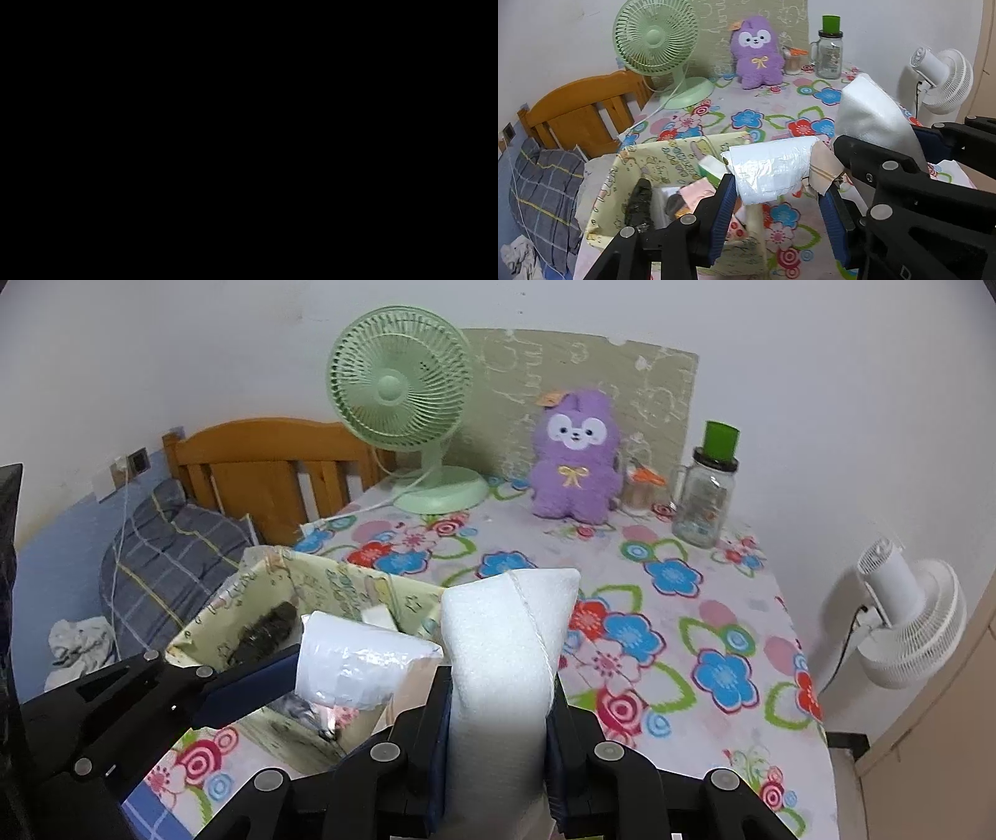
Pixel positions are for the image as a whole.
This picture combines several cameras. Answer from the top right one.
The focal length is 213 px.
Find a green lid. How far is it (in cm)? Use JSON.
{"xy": [831, 24], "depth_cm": 52.9}
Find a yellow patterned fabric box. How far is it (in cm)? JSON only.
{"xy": [660, 163], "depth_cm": 27.3}
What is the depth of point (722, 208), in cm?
8.7
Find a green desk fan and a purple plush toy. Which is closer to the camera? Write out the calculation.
Green desk fan: pixel (657, 39), depth ≈ 38.1 cm
Purple plush toy: pixel (760, 57), depth ≈ 56.0 cm
Depths: 38.1 < 56.0
Closer: green desk fan
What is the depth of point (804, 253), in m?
0.23
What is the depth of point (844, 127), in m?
0.12
